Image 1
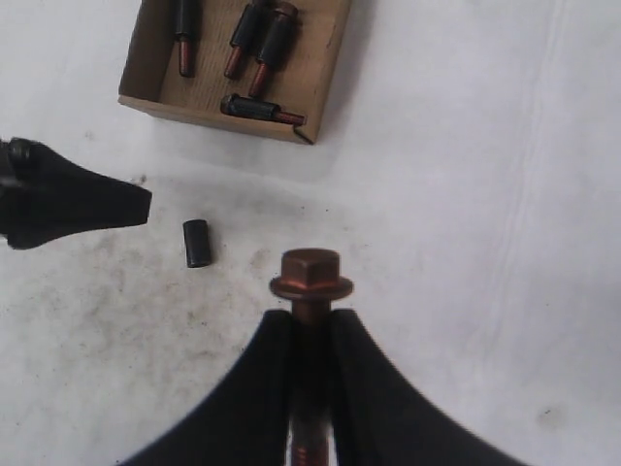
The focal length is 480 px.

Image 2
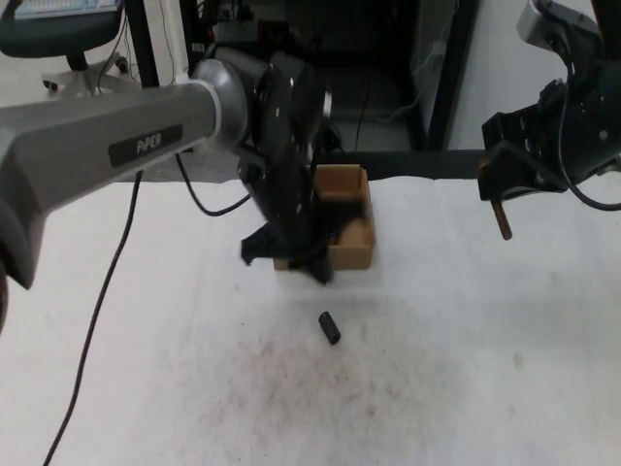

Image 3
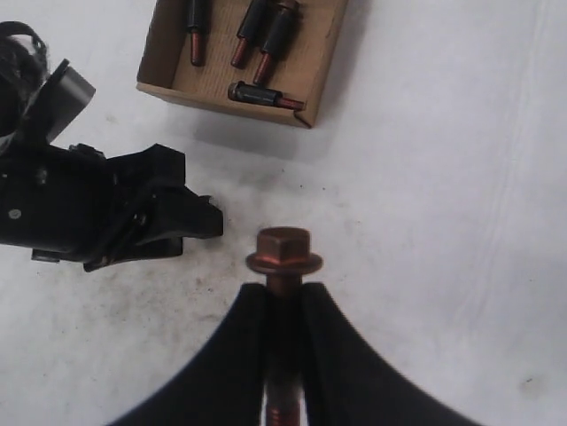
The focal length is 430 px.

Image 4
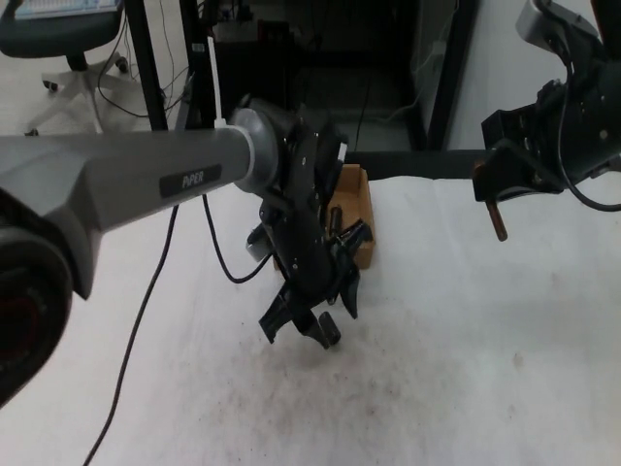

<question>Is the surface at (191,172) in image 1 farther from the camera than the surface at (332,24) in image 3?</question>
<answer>Yes.</answer>
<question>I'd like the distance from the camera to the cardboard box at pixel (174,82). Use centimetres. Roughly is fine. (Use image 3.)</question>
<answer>41 centimetres.</answer>
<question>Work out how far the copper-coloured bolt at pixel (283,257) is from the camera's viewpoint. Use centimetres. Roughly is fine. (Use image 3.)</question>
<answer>11 centimetres.</answer>
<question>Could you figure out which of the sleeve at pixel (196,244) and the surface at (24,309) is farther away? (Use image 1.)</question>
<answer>The surface at (24,309).</answer>
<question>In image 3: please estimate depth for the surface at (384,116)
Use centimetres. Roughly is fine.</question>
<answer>33 centimetres.</answer>
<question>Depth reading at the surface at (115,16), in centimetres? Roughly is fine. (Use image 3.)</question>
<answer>45 centimetres.</answer>
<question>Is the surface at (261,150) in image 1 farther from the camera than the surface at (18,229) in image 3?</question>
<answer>Yes.</answer>
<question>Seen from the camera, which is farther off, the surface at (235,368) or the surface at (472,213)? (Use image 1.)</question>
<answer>The surface at (472,213).</answer>
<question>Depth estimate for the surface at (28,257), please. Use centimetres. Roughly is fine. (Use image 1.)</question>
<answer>42 centimetres.</answer>
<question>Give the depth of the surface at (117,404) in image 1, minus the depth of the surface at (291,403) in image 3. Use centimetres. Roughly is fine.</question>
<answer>26 centimetres.</answer>
